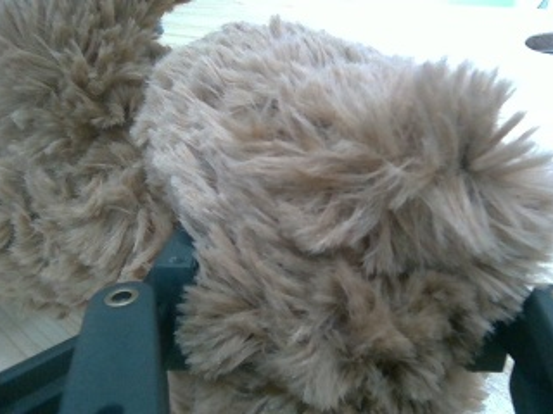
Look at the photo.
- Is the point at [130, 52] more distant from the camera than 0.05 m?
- Yes.
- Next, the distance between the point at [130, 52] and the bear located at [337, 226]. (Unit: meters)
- About 0.089 m, straight-line.
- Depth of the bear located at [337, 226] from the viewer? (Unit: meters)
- Estimated at 0.067 m.
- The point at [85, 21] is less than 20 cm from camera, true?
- Yes.
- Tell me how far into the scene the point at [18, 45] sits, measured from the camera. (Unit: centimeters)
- 10.7 cm.
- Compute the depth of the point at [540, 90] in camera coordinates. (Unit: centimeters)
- That's 27.0 cm.
